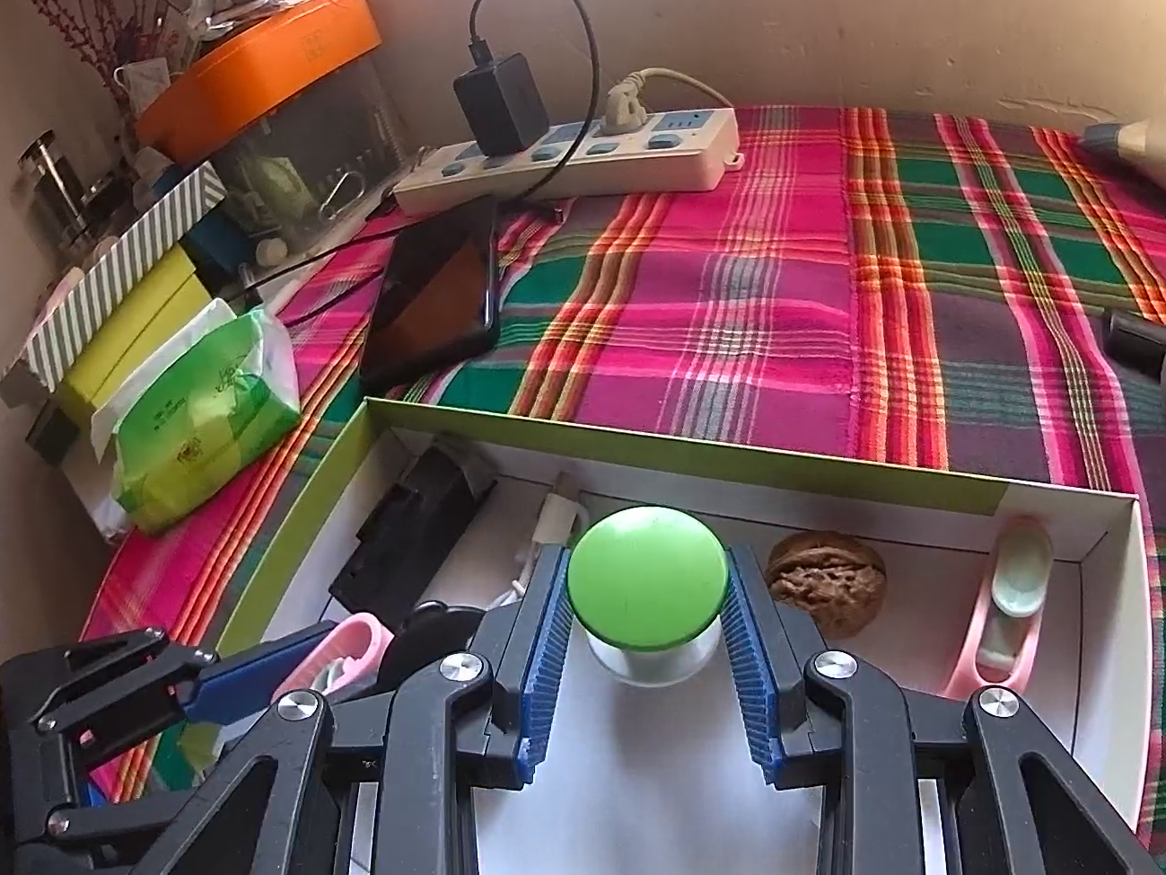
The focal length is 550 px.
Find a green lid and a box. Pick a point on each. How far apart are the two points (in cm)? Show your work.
Green lid: pixel (646, 575), depth ≈ 11.0 cm
Box: pixel (652, 859), depth ≈ 10.2 cm
Difference in the image plane ≈ 7.4 cm
Depth difference = 11.0 - 10.2 = 0.8 cm
Total distance = √(difference in the image plane² + depth difference²) = √(7.4² + 0.8²) = 7.4 cm
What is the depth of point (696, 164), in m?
0.281
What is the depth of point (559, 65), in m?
0.410
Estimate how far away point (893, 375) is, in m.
0.179
